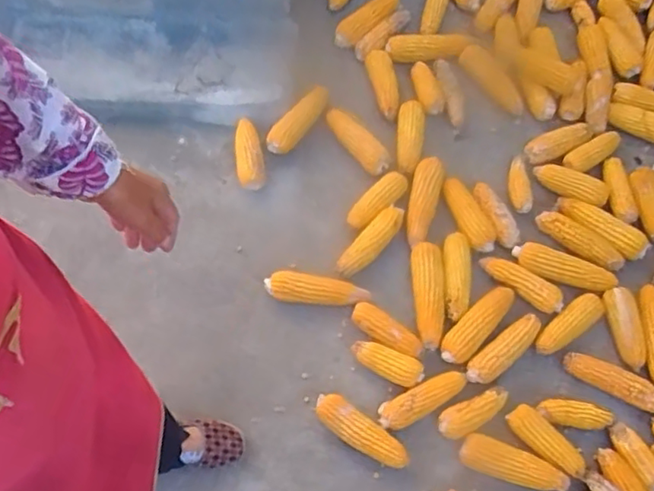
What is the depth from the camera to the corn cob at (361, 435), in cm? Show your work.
Edge pixels: (316, 399), (406, 466)
Actual size across the view ≈ 20.9 cm
Size in the image = √((406 - 316)² + (466 - 399)²) = 112 px
Focal length ≈ 600 px
Depth = focal length · actual size / size in the image = 600 · 20.9 / 112 = 112.0 cm
